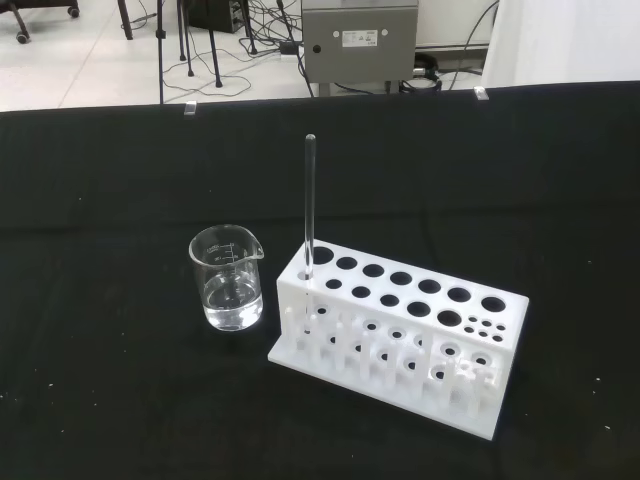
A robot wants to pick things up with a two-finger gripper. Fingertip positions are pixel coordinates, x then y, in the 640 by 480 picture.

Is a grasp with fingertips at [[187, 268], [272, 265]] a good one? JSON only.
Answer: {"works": true}

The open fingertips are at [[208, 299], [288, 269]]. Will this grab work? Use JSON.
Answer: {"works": false, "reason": "slips"}

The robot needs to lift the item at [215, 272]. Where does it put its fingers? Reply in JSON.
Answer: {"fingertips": [[184, 272], [271, 257]]}

